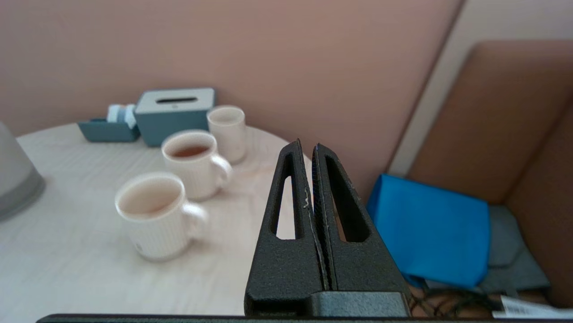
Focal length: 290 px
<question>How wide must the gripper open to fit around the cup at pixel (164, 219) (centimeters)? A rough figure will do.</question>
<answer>10 centimeters</answer>
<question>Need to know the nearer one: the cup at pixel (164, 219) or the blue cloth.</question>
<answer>the cup</answer>
